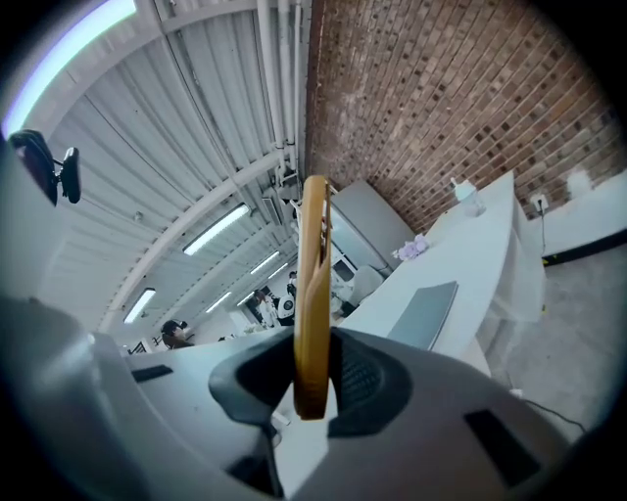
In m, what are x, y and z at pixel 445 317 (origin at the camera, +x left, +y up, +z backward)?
(-0.317, -0.157, -0.271)

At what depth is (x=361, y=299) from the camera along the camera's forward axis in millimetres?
1542

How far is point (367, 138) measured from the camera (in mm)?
1170

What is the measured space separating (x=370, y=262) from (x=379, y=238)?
26.5cm

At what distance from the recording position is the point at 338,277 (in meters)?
2.79

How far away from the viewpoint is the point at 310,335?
83mm

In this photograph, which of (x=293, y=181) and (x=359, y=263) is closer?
(x=359, y=263)

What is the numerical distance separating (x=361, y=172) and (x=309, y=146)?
100.0 cm

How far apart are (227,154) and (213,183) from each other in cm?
49.3

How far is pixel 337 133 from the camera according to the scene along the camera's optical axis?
1.40 m

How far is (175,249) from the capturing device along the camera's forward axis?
2166mm

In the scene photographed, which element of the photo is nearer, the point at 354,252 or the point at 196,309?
the point at 354,252

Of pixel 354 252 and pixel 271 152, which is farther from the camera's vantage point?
pixel 271 152

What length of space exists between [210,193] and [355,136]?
2.12 metres

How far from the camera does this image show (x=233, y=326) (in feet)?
14.02

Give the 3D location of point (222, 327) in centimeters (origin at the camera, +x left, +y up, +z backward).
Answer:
(311.1, -255.2, -428.5)

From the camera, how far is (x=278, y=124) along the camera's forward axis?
1.40m

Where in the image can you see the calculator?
[314,285]
